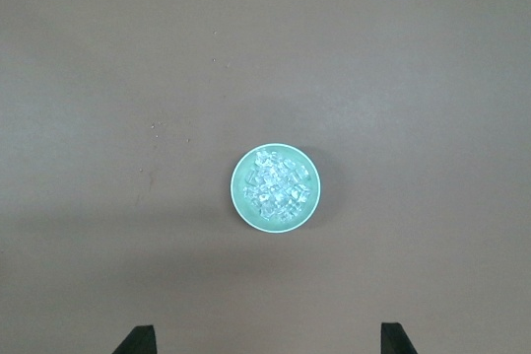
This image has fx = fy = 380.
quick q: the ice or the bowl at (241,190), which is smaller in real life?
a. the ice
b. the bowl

a.

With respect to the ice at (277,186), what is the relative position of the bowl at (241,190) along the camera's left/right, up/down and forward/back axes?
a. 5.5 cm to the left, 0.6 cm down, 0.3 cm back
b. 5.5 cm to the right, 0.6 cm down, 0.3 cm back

a.

